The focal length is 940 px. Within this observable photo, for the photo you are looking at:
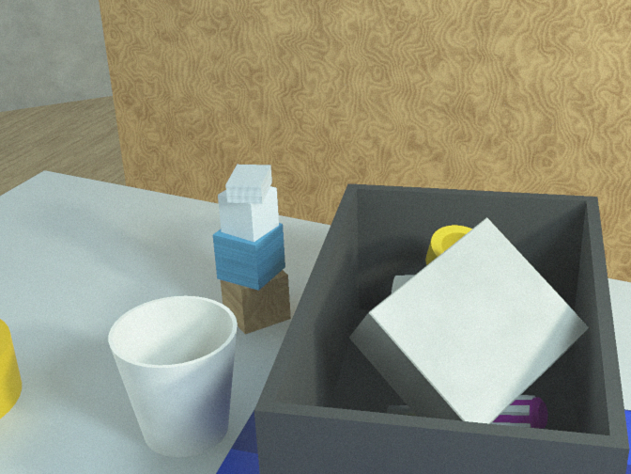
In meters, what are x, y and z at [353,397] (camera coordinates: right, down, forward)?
(0.029, 0.122, 0.716)

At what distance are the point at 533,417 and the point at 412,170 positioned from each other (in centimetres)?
51.2

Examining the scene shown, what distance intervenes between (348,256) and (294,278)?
0.142 m

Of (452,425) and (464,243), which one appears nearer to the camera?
(452,425)

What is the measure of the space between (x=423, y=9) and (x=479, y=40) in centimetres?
6.9

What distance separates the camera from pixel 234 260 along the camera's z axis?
0.781 metres

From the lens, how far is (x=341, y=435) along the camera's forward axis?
0.518 metres

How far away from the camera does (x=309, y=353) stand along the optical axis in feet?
2.030

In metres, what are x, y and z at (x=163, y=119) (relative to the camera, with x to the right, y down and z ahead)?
(-0.198, -0.152, 1.223)

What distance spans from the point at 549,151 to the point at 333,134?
0.842 feet

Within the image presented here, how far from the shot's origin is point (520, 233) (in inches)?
29.88

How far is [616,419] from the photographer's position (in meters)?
0.503

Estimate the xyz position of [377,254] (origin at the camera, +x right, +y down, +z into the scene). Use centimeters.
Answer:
(5.3, 1.5, 79.5)

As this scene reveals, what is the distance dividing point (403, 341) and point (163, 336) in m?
0.201

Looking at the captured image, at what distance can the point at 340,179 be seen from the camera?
114.0cm

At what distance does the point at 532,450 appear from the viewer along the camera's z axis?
19.50 inches

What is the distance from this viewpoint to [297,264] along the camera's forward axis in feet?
2.974

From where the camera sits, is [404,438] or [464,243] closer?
[404,438]

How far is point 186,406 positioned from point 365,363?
0.172m

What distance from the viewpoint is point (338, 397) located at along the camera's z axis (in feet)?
2.353
